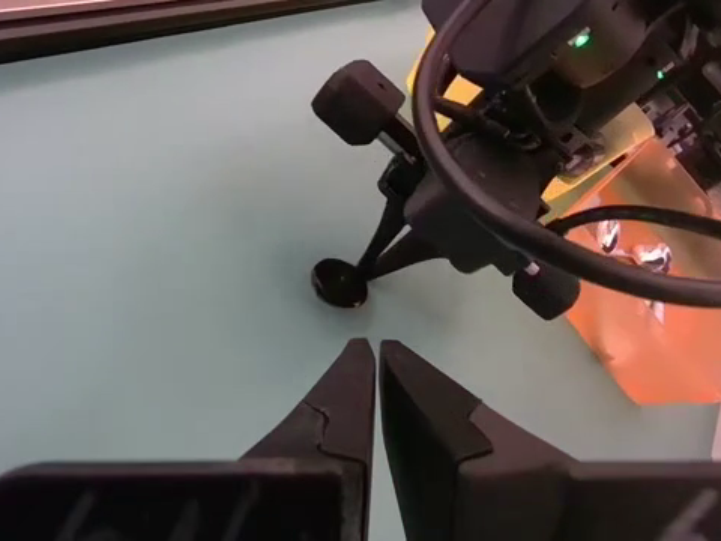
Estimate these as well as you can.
* **the spot at (606,424) distance from viewpoint (millimetres):** 401
* **the spot at (244,510) distance from viewpoint (millimetres):** 35
* **the spot at (582,89) distance from viewpoint (millimetres):** 229
* **the spot at (227,424) distance from viewpoint (millimetres):** 249
* **the spot at (355,313) distance from viewpoint (millimetres):** 323
